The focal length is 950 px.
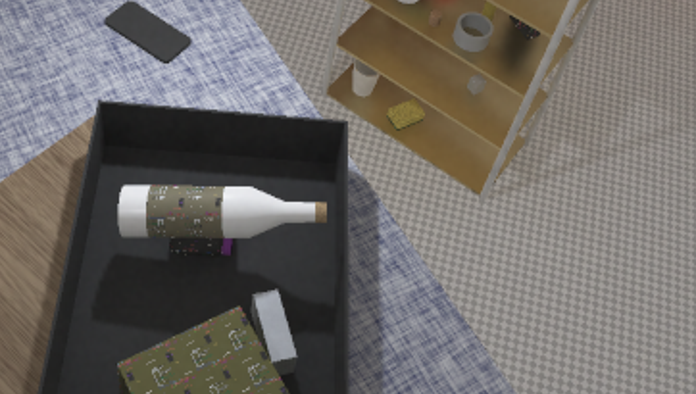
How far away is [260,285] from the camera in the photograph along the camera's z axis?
148.9 cm

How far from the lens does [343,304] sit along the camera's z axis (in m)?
1.386

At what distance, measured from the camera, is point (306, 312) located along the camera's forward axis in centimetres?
147.6

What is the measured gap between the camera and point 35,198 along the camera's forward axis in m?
1.516

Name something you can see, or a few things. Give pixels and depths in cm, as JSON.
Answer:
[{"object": "bottle", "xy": [208, 212], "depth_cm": 137.4}, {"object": "phone", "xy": [149, 31], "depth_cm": 172.6}]

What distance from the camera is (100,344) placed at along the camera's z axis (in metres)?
1.401

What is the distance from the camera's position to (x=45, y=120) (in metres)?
1.599

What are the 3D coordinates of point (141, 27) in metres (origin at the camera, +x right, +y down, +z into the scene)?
(-0.383, -0.312, 1.728)

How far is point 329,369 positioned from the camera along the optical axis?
1432 millimetres

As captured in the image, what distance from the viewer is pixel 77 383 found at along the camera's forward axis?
1.367m

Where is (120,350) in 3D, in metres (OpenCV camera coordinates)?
(-0.330, 0.221, 1.401)

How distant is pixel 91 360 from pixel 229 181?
1.202 ft

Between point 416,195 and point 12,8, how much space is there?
128.8 cm
